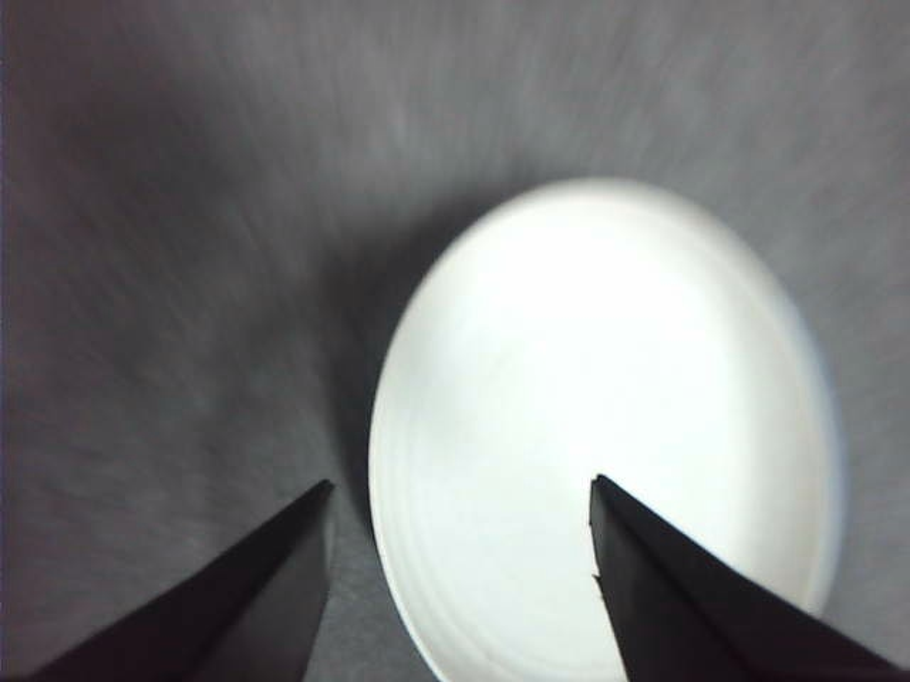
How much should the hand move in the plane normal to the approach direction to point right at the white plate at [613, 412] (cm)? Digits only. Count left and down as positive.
(-6.0, 5.0)
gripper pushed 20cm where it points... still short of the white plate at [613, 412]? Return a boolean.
false
